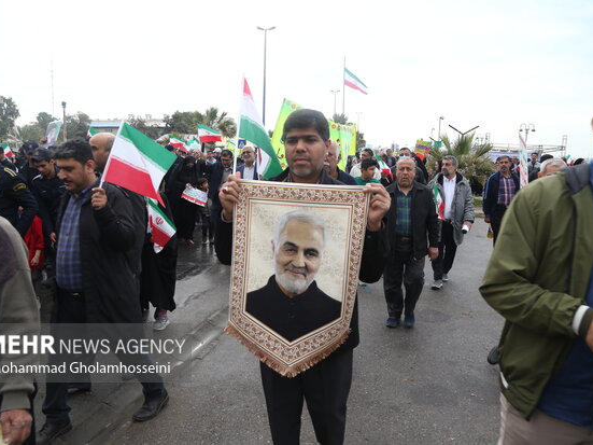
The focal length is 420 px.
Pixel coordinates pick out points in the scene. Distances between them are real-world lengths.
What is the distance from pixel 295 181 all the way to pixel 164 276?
10.5 ft

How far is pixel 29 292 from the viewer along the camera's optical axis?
1941 millimetres

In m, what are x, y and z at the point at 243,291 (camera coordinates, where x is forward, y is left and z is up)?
(2.09, 0.26, -0.34)

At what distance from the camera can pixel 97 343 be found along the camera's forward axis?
10.3 feet

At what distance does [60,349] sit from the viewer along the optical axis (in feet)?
10.1

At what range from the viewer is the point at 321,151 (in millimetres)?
2140

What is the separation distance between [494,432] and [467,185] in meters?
4.41

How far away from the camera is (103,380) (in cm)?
382

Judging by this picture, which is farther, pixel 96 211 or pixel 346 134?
pixel 346 134

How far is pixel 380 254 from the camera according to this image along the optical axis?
84.1 inches

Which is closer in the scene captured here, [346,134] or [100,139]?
[100,139]

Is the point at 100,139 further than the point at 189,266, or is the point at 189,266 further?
the point at 189,266

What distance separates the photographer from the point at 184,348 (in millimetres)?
4588

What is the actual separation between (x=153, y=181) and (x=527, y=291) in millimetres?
2593

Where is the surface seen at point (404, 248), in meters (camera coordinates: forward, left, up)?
(5.23, -1.33, -0.32)

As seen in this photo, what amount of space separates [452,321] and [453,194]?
7.55ft

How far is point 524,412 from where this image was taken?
1.68 meters

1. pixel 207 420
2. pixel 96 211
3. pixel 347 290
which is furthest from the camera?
pixel 207 420

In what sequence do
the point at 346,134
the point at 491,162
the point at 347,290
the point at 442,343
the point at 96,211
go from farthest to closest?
the point at 491,162 > the point at 346,134 > the point at 442,343 > the point at 96,211 > the point at 347,290

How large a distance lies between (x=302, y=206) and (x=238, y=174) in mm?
362

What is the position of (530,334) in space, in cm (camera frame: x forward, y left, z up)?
(168, -92, -44)

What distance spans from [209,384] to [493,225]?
586 cm

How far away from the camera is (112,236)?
9.46 feet
